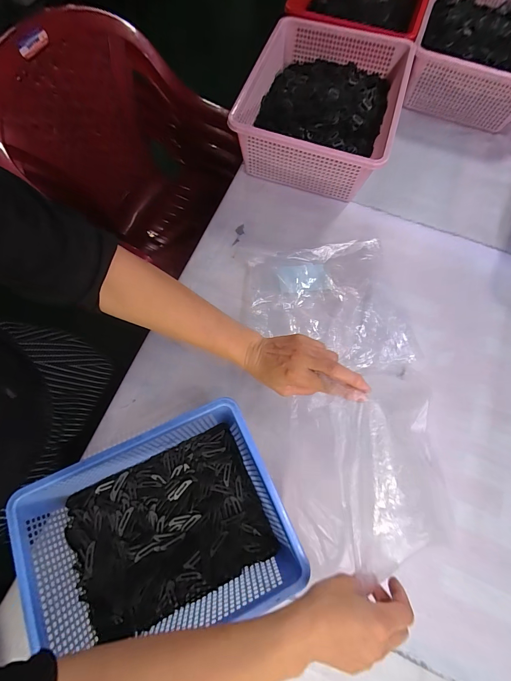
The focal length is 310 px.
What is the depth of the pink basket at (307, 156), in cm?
65.9
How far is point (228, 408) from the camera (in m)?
0.353
